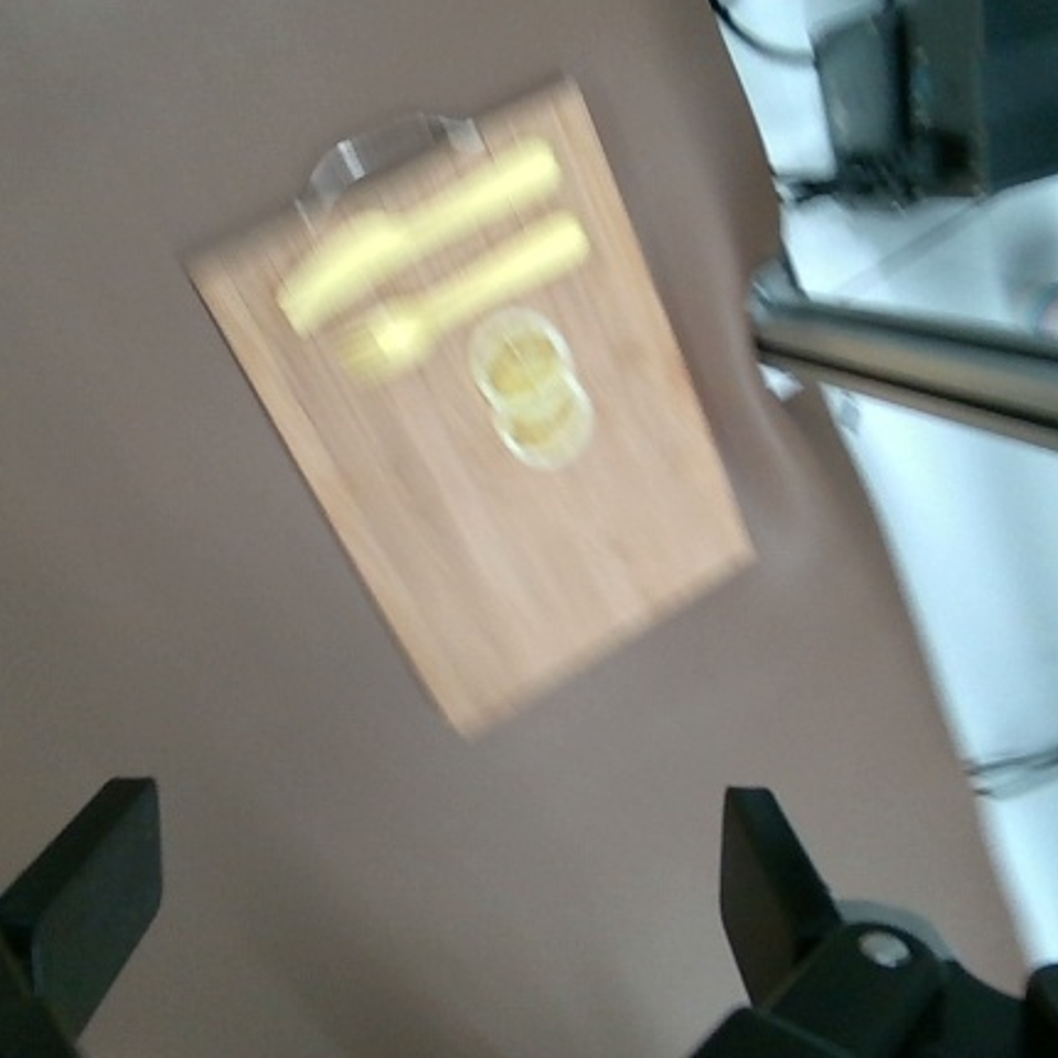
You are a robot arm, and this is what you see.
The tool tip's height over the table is 0.405 m.
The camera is 0.542 m above the table.
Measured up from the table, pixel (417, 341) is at 0.015 m.
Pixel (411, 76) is 0.000 m above the table.
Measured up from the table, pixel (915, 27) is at 0.084 m.
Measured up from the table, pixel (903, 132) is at 0.067 m.
